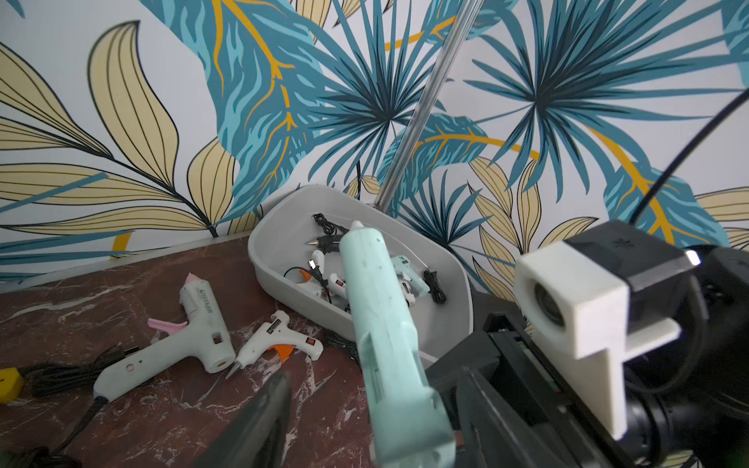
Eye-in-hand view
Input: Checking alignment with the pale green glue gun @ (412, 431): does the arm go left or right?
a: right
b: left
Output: a
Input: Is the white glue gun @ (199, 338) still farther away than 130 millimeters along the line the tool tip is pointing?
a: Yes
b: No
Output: a
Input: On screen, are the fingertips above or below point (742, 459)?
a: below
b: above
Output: b
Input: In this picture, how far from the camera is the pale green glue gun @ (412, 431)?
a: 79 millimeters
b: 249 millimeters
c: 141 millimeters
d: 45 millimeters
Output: a
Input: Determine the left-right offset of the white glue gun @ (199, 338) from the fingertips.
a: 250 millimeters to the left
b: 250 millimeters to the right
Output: a
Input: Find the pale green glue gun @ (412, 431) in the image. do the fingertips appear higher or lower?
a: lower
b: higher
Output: b
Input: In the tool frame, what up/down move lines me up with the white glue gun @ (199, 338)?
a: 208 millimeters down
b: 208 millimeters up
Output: a
